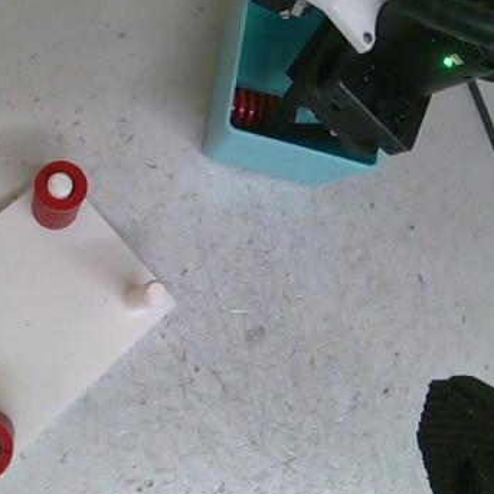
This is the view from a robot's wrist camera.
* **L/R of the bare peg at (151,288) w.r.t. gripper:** Left
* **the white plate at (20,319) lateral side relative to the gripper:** Left
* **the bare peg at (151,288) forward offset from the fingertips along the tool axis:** 23 centimeters
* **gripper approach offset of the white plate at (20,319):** 21 centimeters
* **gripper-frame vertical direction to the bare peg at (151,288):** Down
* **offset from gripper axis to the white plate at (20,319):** Left by 9 centimeters, down by 14 centimeters
